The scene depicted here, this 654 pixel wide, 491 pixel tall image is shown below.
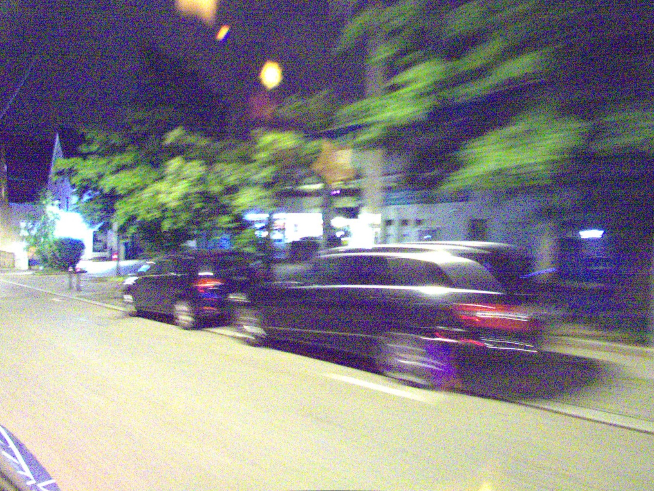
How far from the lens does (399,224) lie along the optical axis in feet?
79.6

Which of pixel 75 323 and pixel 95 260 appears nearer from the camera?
pixel 75 323

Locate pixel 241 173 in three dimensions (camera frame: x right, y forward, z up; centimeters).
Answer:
(-221, 1063, 181)

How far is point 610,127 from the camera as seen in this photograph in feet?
16.1

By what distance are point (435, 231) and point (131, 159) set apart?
50.1ft

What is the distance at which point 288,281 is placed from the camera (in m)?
6.24

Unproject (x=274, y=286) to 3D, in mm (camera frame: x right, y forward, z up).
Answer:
(-764, 6016, -589)

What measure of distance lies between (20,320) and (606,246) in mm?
20107

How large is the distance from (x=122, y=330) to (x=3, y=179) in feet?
162

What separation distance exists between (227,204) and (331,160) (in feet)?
12.8

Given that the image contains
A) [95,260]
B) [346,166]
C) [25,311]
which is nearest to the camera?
[346,166]

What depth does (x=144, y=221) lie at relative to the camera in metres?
16.7

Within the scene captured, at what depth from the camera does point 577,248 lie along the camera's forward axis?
13.0 metres

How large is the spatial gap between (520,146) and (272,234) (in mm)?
7796

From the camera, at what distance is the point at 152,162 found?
17184 mm

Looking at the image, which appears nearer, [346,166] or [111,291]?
[346,166]

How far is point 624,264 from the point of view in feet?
39.5

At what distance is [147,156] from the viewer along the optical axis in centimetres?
1543

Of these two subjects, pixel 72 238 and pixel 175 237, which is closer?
pixel 175 237

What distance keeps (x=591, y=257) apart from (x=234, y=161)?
11386mm

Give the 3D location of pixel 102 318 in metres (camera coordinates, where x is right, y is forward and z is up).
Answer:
(-5.04, 9.31, -1.60)

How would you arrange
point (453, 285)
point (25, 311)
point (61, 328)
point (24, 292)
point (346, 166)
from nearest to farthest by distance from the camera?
point (453, 285)
point (61, 328)
point (346, 166)
point (25, 311)
point (24, 292)

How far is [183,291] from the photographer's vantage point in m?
7.58
